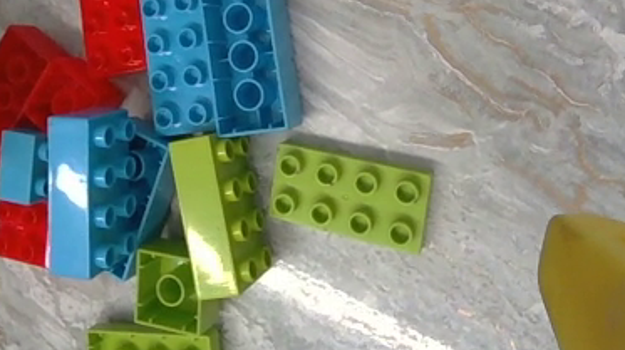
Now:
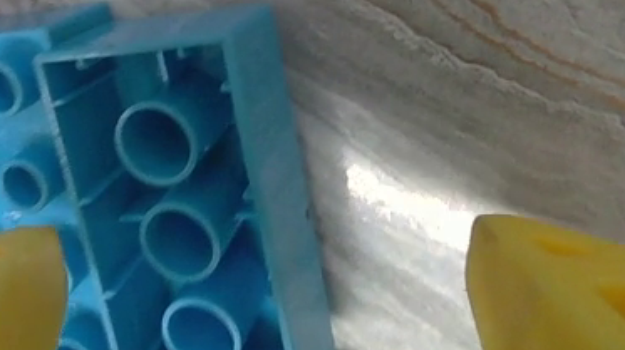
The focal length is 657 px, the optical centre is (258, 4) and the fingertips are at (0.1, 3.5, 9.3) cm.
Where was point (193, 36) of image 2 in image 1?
out of view
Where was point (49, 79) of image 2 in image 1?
out of view
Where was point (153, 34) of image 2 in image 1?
out of view
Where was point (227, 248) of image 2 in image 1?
[260, 57]
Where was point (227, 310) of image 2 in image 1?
[259, 83]
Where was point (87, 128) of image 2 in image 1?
[212, 16]
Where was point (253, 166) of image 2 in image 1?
[272, 26]
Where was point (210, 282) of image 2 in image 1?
[254, 71]
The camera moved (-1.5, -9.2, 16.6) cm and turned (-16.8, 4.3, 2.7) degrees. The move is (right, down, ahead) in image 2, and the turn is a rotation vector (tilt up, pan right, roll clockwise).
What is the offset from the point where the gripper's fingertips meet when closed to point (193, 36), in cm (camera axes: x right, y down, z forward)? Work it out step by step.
Same point in image 1: out of view, so can't triangulate
Depth ≈ 8.9 cm
Right of the camera = (x − centre x) × depth ÷ focal length = (193 − 258) × 8.9 ÷ 657 = -0.9 cm
Down from the camera = (y − centre y) × depth ÷ focal length = (36 − 4) × 8.9 ÷ 657 = 0.4 cm
Offset = (right, down, depth) − fingertips = (-0.9, 0.4, 8.9) − (0.1, 3.5, 9.3) = (-1.0, -3.1, -0.4) cm
Between the fingers? no
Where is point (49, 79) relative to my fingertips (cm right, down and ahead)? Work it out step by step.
Same point in image 1: out of view, so can't triangulate
Depth ≈ 9.7 cm
Right of the camera = (x − centre x) × depth ÷ focal length = (49 − 258) × 9.7 ÷ 657 = -3.1 cm
Down from the camera = (y − centre y) × depth ÷ focal length = (79 − 4) × 9.7 ÷ 657 = 1.1 cm
Offset = (right, down, depth) − fingertips = (-3.1, 1.1, 9.7) − (0.1, 3.5, 9.3) = (-3.2, -2.4, 0.4) cm
Between the fingers? no
